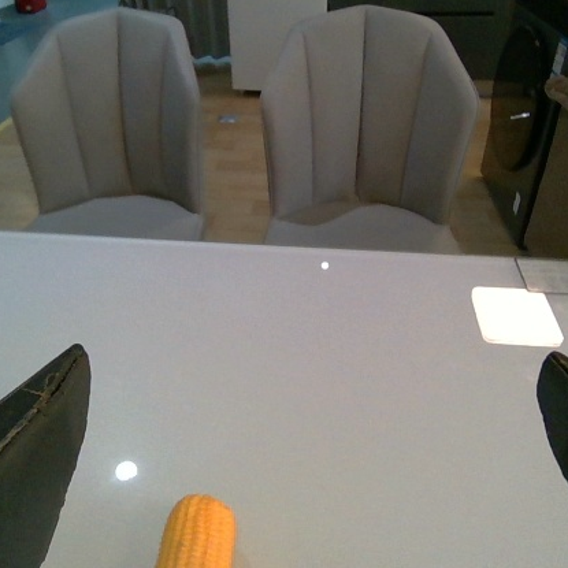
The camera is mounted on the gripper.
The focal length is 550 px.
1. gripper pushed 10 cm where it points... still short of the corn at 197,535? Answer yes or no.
yes
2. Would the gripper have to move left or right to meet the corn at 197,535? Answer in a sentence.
In this image, the corn at 197,535 sits on the gripper's left.
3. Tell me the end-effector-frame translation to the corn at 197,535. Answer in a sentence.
In the end effector's own frame, reaching the corn at 197,535 takes a move of 5.6 cm left, 28.3 cm down and 14.2 cm forward.
